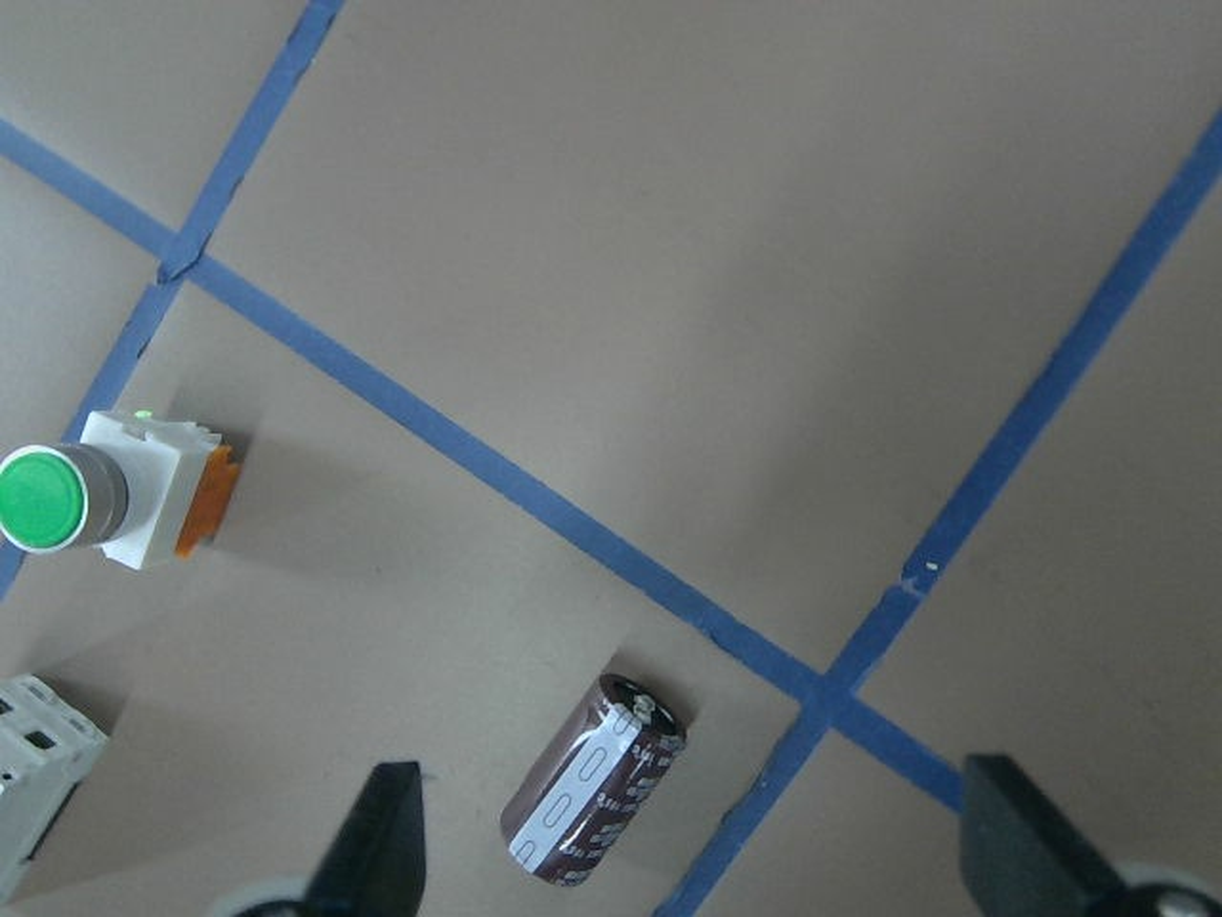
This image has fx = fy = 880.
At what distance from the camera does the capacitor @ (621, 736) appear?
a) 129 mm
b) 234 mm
b)
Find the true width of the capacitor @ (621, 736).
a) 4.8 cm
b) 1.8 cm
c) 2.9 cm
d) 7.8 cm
c)
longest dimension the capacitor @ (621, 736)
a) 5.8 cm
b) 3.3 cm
a)
